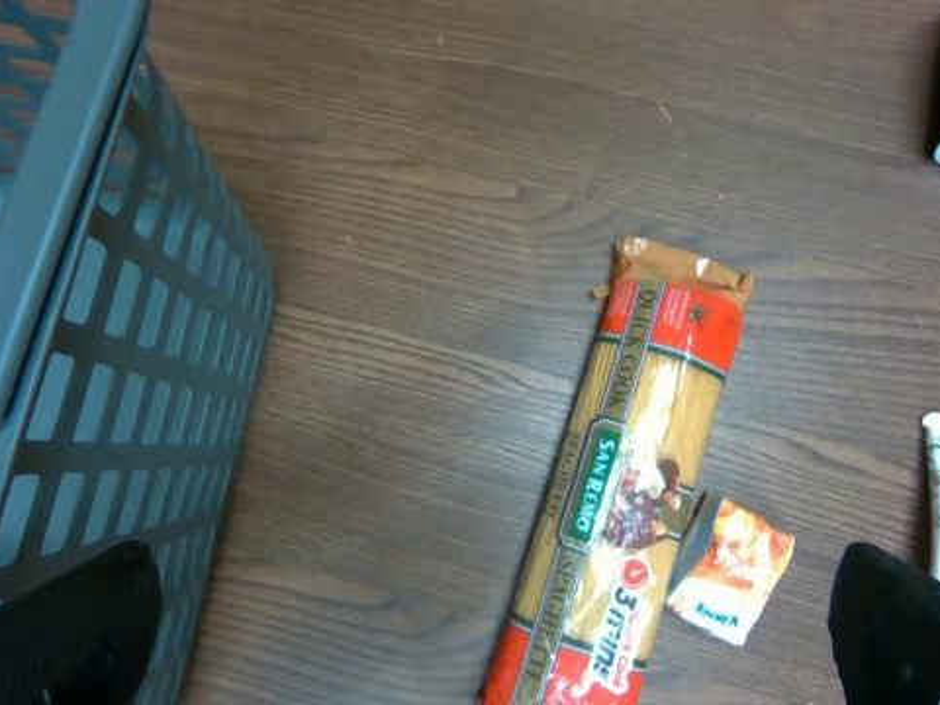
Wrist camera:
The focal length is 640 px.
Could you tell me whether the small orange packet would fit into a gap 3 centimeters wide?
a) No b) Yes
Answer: a
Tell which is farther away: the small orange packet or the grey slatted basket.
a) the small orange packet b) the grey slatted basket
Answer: a
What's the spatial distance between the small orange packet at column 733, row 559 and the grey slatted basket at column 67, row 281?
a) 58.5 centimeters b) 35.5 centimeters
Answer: b
